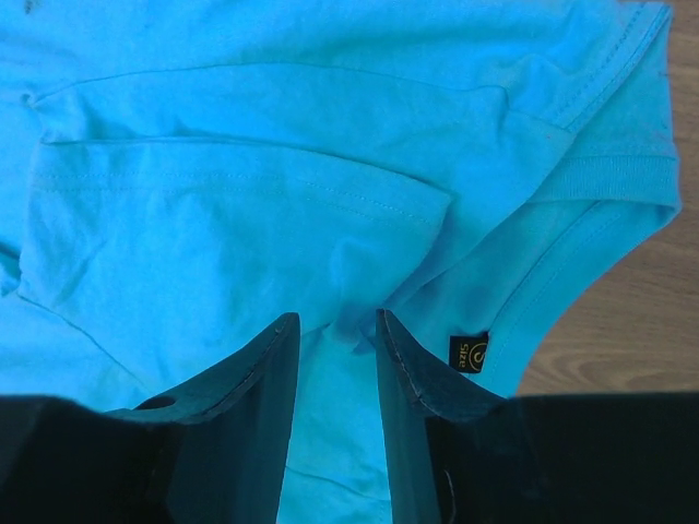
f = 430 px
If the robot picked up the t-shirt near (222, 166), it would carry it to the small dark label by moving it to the right in the frame.
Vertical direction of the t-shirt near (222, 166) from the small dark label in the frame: up
